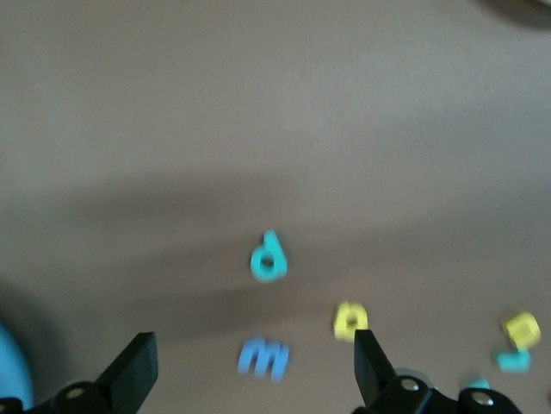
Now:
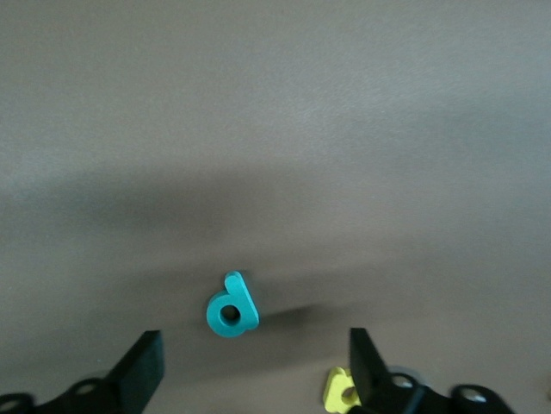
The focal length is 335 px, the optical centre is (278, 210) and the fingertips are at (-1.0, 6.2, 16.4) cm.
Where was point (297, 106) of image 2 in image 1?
[313, 117]
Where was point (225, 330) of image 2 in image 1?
[263, 275]
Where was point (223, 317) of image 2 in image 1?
[262, 264]
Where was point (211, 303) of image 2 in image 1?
[253, 255]
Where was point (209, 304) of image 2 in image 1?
[252, 255]
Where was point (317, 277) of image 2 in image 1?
[332, 239]
